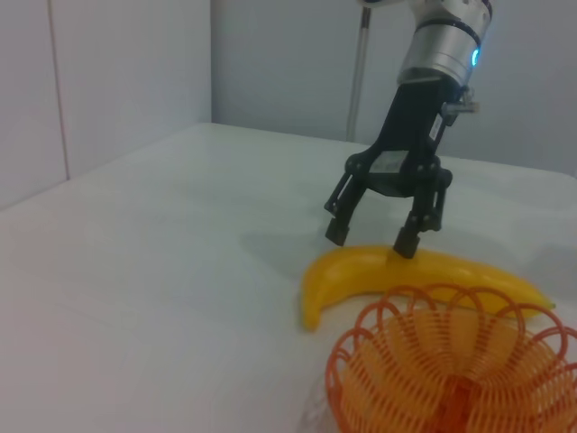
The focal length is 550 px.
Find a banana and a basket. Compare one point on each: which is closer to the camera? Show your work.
Banana: pixel (406, 271), depth ≈ 41.5 cm
Basket: pixel (451, 370), depth ≈ 32.6 cm
Compare the depths: 32.6 < 41.5
Closer to the camera: basket
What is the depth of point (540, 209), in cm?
61.4
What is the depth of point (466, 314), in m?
0.349
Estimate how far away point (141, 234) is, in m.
0.504
